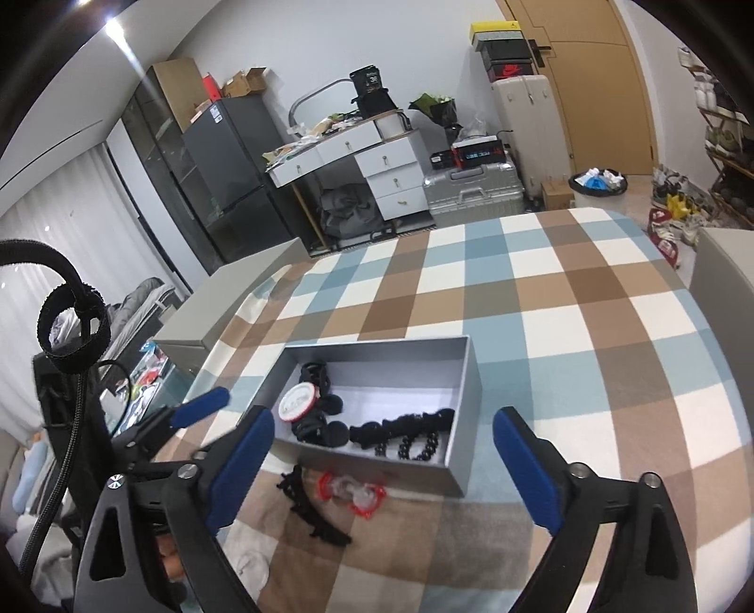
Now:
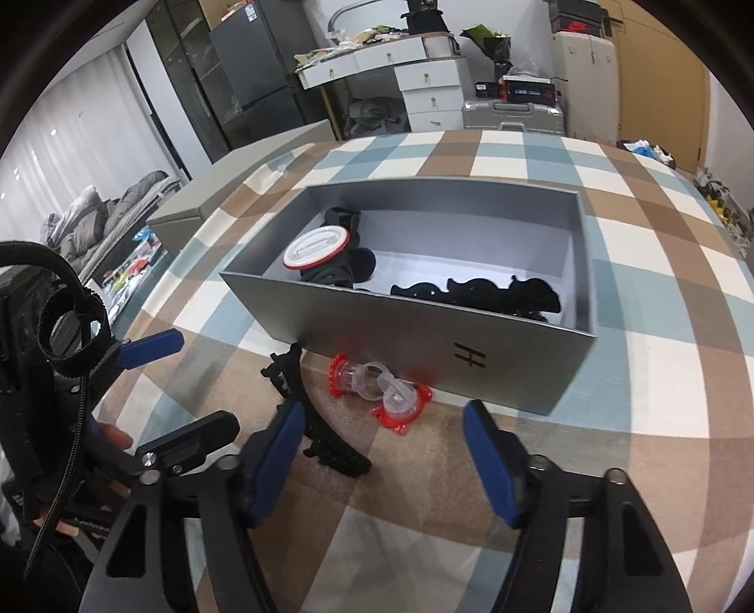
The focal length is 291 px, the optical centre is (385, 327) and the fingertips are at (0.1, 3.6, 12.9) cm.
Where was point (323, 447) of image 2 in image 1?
[321, 531]
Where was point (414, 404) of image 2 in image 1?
[374, 500]
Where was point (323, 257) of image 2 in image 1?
[303, 411]
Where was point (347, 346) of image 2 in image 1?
[329, 467]
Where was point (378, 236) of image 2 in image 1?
[343, 377]
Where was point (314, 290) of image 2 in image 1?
[298, 445]
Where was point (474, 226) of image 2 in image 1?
[404, 367]
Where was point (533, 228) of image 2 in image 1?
[445, 364]
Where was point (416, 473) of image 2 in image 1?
[381, 540]
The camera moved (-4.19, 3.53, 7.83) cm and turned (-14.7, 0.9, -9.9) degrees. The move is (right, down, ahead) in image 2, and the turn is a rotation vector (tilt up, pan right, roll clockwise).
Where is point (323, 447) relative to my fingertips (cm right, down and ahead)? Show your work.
In image 1: (321, 531)
Lens distortion: too large to triangulate
Depth: about 12.7 cm
Right of the camera: about -2.9 cm
Down from the camera: about 5.7 cm
Offset = (right, down, depth) - fingertips = (-2.9, 5.7, 12.7) - (0.1, 3.6, 12.9) = (-3.0, 2.1, -0.2) cm
Between the fingers? no
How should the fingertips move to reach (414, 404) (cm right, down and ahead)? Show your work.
In image 1: (374, 500)
Lens distortion: too large to triangulate
Depth: about 13.0 cm
Right of the camera = (x - centre x) * depth / focal length = (414 - 385) * 13.0 / 291 = 1.3 cm
Down from the camera = (y - centre y) * depth / focal length = (404 - 327) * 13.0 / 291 = 3.4 cm
Offset = (right, down, depth) - fingertips = (1.3, 3.4, 13.0) - (0.1, 3.6, 12.9) = (1.2, -0.2, 0.1) cm
Between the fingers? yes
